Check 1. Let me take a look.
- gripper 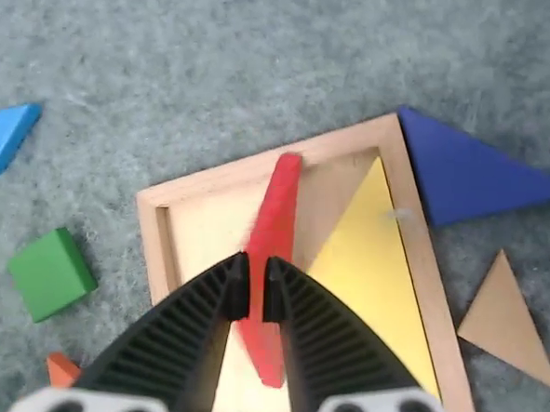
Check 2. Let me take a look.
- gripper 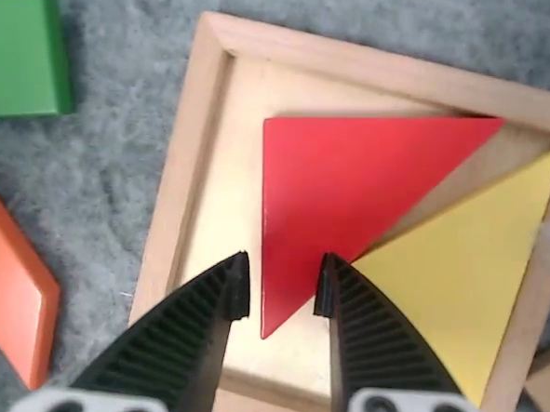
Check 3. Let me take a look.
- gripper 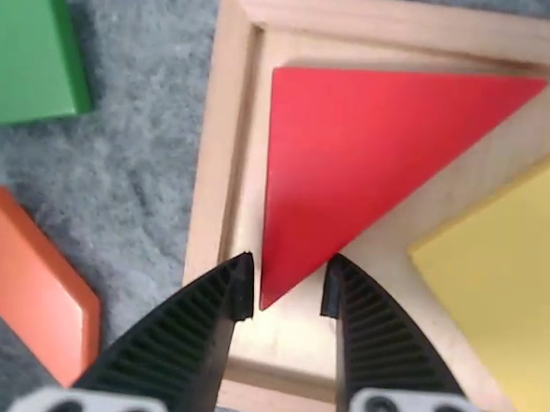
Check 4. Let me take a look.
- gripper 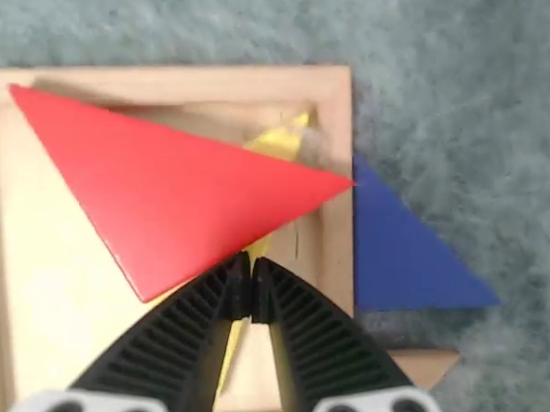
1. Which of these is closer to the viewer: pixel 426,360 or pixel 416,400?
pixel 416,400
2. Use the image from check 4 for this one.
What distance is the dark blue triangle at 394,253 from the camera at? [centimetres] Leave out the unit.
13.1
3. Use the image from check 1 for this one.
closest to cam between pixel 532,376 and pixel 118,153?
pixel 532,376
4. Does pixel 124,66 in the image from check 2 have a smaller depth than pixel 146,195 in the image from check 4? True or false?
False
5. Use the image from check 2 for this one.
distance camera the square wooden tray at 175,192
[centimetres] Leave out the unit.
13.3
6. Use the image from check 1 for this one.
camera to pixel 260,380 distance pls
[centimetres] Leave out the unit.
17.5
